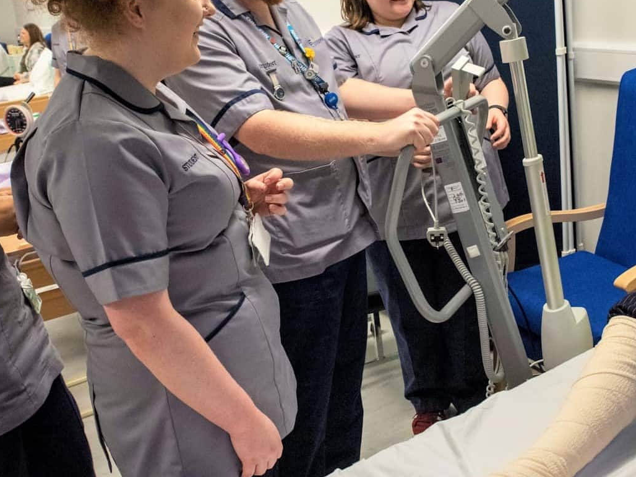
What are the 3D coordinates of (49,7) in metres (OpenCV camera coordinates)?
(-0.37, -0.32, 1.16)

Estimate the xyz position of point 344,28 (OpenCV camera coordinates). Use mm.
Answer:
(79, -632, 2391)

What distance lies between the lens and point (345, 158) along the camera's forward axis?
1.85m

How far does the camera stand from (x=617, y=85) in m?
2.85

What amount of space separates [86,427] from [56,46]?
1.91 meters

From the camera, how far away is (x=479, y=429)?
1.52 m

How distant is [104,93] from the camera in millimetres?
1143

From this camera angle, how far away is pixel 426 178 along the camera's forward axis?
225 cm

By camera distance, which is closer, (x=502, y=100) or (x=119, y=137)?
(x=119, y=137)

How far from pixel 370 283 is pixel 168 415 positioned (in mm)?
1623

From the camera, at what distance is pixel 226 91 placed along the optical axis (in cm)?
168

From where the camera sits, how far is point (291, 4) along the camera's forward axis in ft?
6.45

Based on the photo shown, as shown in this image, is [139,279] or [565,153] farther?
[565,153]

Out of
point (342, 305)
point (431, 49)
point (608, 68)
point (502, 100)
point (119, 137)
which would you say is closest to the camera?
point (119, 137)

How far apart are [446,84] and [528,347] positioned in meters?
0.89

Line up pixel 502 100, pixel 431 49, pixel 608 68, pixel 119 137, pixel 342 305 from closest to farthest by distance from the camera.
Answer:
pixel 119 137, pixel 431 49, pixel 342 305, pixel 502 100, pixel 608 68

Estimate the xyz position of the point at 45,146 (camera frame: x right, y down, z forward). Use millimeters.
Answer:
(-360, -124, 1123)

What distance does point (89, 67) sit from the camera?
45.5 inches

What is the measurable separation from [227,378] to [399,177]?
62 cm

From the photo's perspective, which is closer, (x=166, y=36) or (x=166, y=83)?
(x=166, y=36)

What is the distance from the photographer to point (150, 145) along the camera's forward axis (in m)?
1.13

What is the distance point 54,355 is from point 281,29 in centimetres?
85

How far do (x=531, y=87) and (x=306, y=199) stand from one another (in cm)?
137
